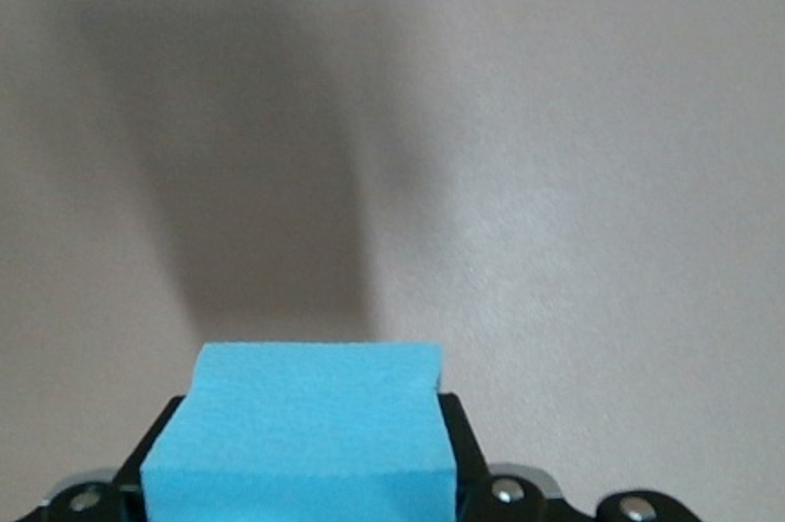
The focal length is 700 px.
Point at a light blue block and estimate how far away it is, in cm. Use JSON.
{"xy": [298, 473], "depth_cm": 11.5}
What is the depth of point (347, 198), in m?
0.253
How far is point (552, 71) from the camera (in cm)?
24.7
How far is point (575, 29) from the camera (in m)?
0.245
